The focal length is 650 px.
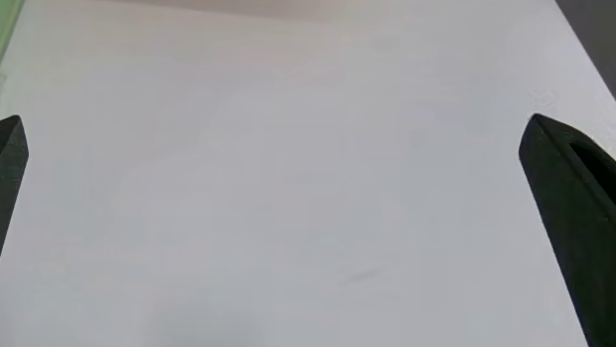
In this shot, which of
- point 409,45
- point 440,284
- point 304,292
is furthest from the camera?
point 409,45

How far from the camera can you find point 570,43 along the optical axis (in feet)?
1.65

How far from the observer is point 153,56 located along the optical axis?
387mm

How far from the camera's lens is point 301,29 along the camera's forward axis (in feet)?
1.44

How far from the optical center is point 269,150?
35.8cm

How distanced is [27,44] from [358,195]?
0.706 ft

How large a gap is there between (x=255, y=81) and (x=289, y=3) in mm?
92

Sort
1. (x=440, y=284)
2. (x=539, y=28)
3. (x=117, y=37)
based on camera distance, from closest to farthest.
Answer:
(x=440, y=284) < (x=117, y=37) < (x=539, y=28)

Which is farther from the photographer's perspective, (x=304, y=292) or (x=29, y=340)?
(x=304, y=292)

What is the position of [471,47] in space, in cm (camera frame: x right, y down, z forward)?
(11.2, -8.9, 47.1)

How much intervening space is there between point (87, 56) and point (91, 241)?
0.13 meters

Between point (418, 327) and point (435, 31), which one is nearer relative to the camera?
point (418, 327)

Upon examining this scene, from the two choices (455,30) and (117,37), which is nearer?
(117,37)

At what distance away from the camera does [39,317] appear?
0.26 meters

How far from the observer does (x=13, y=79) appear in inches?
13.64

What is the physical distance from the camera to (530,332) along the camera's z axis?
0.32 m

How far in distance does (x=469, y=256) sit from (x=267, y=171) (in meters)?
0.11

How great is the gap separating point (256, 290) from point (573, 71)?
0.30 meters

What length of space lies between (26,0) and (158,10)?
0.282 ft

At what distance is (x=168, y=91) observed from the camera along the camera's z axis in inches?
14.56

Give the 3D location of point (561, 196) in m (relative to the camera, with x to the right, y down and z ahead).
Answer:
(0.041, 0.004, 0.111)

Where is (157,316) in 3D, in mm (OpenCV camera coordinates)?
(-66, 62, 275)

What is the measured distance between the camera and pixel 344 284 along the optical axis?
12.27 inches
